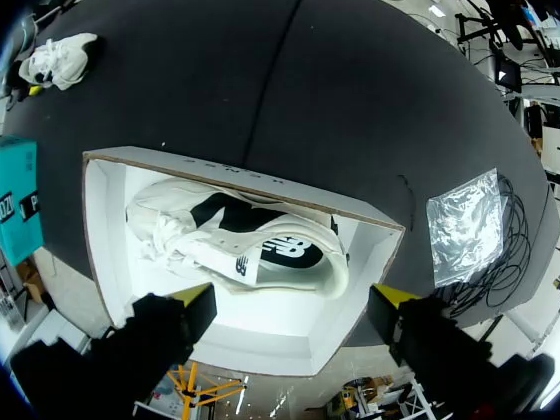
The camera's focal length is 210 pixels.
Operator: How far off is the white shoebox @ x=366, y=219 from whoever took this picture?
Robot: Close to 20 cm.
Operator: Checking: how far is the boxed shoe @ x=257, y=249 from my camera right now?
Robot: About 20 cm.
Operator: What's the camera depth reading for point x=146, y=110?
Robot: Close to 24 cm.
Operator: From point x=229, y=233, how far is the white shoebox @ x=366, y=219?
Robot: Straight line: 14 cm.
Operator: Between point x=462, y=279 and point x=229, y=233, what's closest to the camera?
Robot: Point x=229, y=233 is nearer.
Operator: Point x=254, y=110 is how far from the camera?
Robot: I'd estimate 25 cm.
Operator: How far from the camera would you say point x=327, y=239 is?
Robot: It's roughly 21 cm from the lens.
